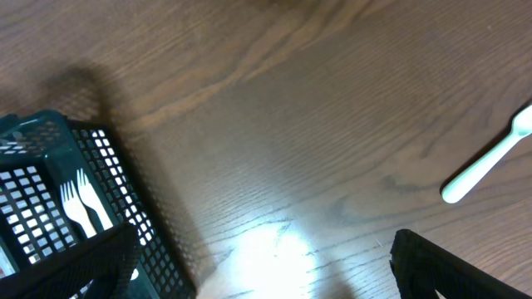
Lateral shift needed to align the end effector with the white spoon located at (464,182)? Answer in a sentence.
Seen from the wrist camera, the white spoon located at (464,182) is offset from the fingertips by 0.234 metres right.
Teleop check — nudging the hand 0.1 metres forward, would it still be short of the fork located at (72,206)? (yes/no)
Yes.
Ignoring left-right and up-down, how far ahead of the fingers along the approach axis is the white spoon located at (464,182)? Answer in a sentence.
Moving straight along its axis, the tool tip reaches the level of the white spoon located at (464,182) after 0.199 metres.
how far left or right do the fingers have to go to be in line with the fork located at (72,206)
Answer in a sentence.
The off-center distance of the fork located at (72,206) from the gripper centerline is 0.247 metres left.
